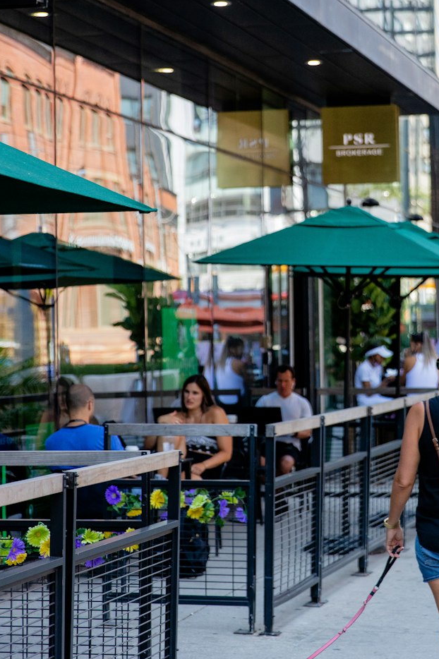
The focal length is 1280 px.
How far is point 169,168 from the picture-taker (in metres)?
13.7

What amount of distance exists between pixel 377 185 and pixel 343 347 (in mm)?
3402

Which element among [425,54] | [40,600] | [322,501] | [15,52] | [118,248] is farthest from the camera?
[425,54]

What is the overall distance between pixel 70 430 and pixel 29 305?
1.88 meters

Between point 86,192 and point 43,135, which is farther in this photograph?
point 43,135

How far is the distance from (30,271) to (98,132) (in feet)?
6.90

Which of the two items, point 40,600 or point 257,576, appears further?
point 257,576

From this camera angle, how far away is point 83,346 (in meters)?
11.3

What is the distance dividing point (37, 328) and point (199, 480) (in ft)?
8.94

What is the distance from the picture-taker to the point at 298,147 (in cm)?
1802

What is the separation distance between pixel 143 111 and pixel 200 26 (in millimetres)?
1050

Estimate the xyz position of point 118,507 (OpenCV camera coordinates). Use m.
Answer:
(-0.64, 1.14, 8.25)

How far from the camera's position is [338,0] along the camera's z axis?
40.3 feet

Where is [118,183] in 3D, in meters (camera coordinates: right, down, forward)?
(-0.96, -1.40, 12.23)

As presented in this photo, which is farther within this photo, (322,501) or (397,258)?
(397,258)

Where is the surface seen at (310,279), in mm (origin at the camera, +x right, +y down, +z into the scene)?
(1342, -741, 18714)

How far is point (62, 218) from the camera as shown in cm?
1089

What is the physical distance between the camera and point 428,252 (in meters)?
11.3

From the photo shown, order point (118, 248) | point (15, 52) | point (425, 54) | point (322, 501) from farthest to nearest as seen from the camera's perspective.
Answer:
point (425, 54) → point (118, 248) → point (15, 52) → point (322, 501)

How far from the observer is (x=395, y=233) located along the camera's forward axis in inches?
453

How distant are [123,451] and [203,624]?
2219 millimetres

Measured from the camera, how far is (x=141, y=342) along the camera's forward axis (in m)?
12.7

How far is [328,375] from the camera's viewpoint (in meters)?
19.7
